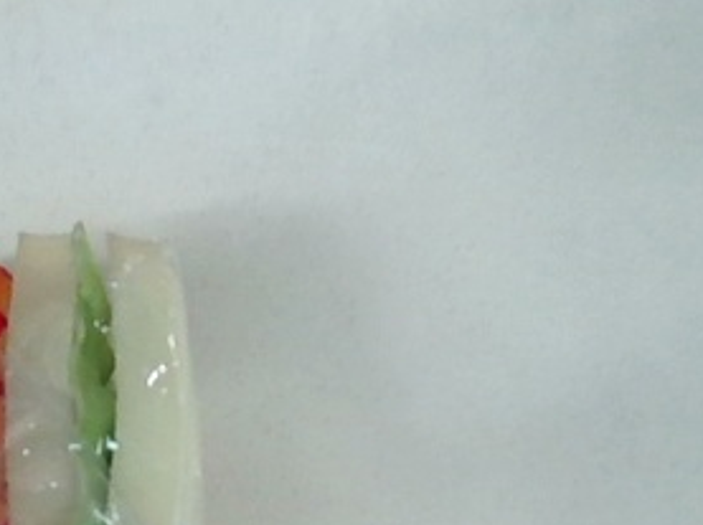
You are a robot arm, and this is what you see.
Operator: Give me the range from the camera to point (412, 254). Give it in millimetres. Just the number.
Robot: 241
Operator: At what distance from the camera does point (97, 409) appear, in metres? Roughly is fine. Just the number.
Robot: 0.15
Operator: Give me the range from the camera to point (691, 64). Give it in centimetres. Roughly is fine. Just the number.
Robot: 25
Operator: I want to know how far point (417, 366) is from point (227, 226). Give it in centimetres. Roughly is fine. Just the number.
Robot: 6
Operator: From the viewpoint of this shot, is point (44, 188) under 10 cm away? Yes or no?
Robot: No.
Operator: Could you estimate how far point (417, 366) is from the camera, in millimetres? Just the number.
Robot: 244
